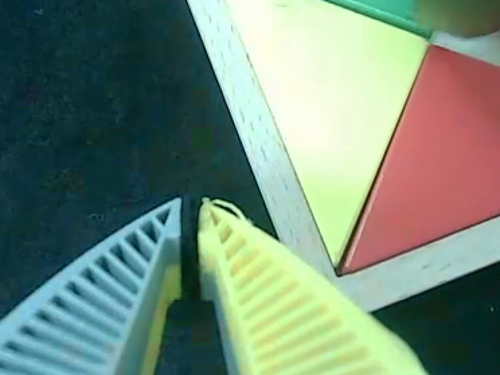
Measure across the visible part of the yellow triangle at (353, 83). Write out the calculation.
True size ≈ 4.8 cm
Edges: (273, 117), (425, 53)
Size in pixels = √((425 - 273)² + (117 - 53)²) = 165 px
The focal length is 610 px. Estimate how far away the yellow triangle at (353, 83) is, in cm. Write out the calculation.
Depth = focal length × true size / size in pixels = 610 × 4.8 / 165 = 17.7 cm
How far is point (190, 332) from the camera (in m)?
0.15
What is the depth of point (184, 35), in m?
0.18
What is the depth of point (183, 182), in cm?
16.9
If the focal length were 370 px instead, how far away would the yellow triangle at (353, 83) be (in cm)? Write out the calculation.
Depth = focal length × true size / size in pixels = 370 × 4.8 / 165 = 10.8 cm
